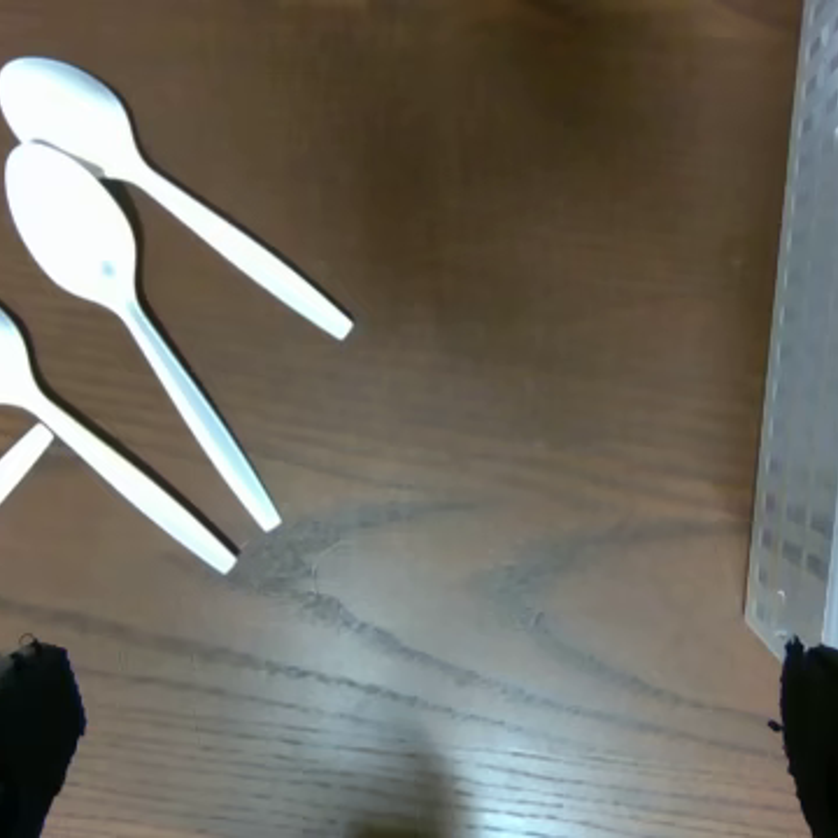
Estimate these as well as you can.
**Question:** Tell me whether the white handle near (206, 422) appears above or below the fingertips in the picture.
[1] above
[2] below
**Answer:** [1] above

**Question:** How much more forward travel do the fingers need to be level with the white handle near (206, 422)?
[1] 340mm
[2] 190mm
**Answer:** [2] 190mm

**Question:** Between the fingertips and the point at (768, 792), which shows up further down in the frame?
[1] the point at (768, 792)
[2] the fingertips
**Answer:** [1] the point at (768, 792)

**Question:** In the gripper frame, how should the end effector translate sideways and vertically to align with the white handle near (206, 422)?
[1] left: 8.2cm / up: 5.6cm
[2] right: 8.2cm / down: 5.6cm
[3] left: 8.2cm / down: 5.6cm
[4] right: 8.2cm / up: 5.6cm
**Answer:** [3] left: 8.2cm / down: 5.6cm

